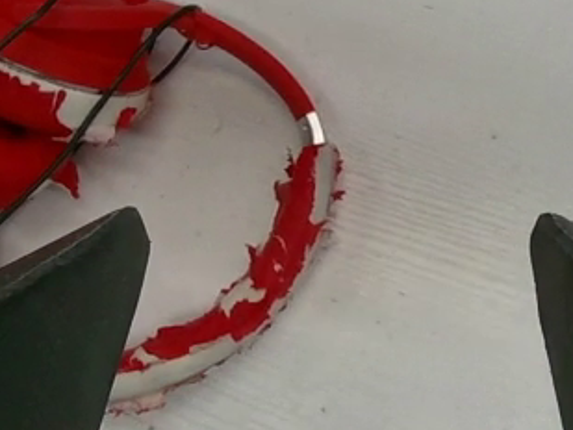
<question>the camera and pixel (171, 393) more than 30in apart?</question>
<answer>no</answer>
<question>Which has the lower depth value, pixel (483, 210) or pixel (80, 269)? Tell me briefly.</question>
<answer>Looking at pixel (483, 210) and pixel (80, 269), what sits nearer the lens is pixel (80, 269).</answer>
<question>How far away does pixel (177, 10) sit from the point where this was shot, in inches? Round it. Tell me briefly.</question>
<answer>The depth of pixel (177, 10) is 12in.</answer>
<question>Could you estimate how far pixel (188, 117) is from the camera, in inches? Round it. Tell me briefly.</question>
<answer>Along the camera's viewing axis, pixel (188, 117) is 13in out.</answer>
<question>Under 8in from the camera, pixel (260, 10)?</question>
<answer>no</answer>
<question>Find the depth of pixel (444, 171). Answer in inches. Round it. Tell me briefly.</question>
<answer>Pixel (444, 171) is at a depth of 13in.</answer>
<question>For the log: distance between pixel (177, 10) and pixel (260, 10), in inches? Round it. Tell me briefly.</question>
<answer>From pixel (177, 10) to pixel (260, 10) it is 2in.</answer>
